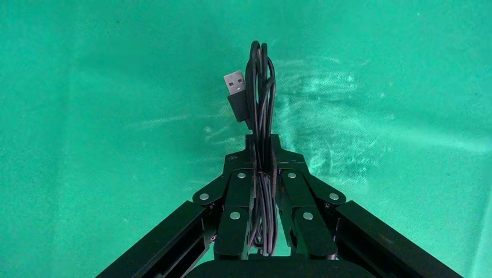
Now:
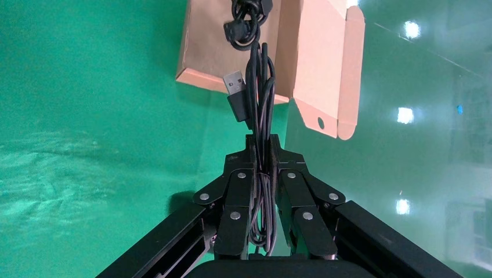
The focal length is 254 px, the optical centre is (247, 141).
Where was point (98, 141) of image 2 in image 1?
[356, 75]
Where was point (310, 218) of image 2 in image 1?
on the gripper
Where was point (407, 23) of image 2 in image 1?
out of view
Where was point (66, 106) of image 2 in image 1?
[310, 14]
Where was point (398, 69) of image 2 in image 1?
out of view
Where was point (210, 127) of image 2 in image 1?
out of view
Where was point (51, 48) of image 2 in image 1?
out of view
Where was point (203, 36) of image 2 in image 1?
out of view
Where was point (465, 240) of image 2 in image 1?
out of view
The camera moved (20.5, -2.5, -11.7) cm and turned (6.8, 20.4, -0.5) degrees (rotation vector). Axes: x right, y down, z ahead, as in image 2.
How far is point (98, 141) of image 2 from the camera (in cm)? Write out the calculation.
Same point in image 1: (356, 75)
Lens distortion: small
Corrected for the turn = (356, 75) rotated by (-6.8, -20.4, 0.5) degrees = (259, 111)
Disparity in x = 259 - 98 = 161 px
Pixels from centre = 259 - 247 = 12 px
Depth = (focal length × move right - pixels from centre × move ahead) / disparity = (254 × 20.5 - 12 × (-11.7)) / 161 = (5207 - (-140.4)) / 161 = 5347.4 / 161 = 33.2 cm
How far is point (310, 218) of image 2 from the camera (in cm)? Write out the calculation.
Same point in image 1: it moves with the camera, so can't triangulate
Depth by eye ≈ 8.5 cm
